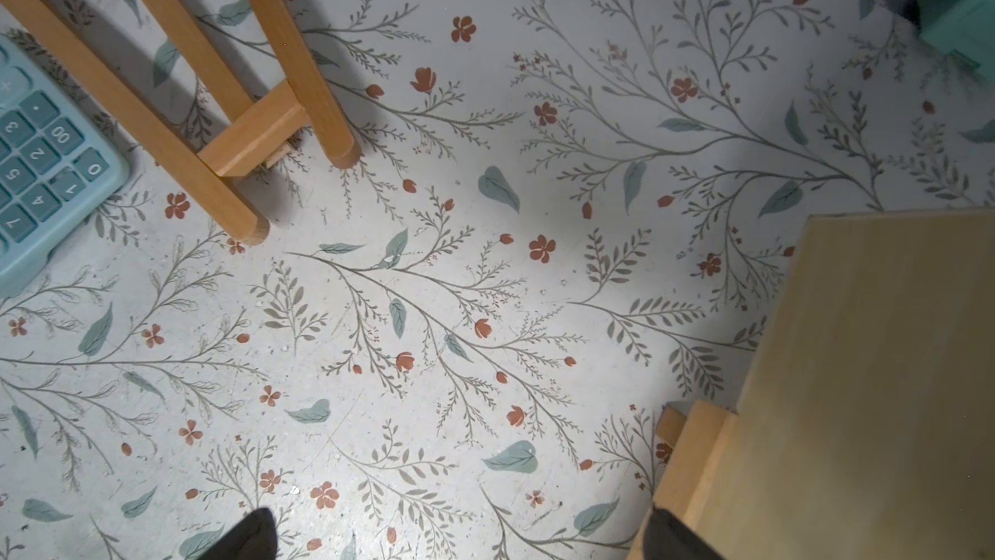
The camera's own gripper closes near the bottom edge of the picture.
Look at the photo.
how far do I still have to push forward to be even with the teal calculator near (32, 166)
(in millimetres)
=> Roughly 176 millimetres.
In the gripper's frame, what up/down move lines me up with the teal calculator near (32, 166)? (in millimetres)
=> It's 62 millimetres up in the gripper's frame.
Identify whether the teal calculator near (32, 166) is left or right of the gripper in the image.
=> Easy: left.
